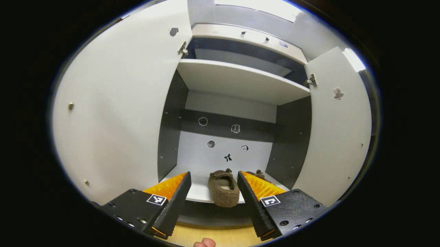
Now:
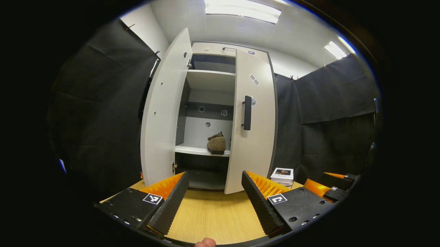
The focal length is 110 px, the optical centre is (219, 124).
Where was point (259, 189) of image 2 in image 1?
on the gripper
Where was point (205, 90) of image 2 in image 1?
[209, 92]
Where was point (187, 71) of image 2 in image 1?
[181, 60]
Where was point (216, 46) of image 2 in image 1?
[230, 29]
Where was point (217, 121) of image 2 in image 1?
[224, 141]
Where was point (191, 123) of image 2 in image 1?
[187, 140]
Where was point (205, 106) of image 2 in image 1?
[208, 117]
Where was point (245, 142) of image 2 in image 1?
hidden
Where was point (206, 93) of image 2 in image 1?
[210, 98]
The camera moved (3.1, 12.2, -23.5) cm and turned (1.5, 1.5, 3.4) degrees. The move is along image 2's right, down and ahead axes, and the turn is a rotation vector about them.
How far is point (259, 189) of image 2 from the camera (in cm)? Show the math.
In image 1: it moves with the camera, so can't triangulate
Depth by eye ~ 9.1 cm
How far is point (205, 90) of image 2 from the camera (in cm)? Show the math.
In image 1: (209, 92)
Lens distortion: too large to triangulate
Depth by eye ~ 73.7 cm
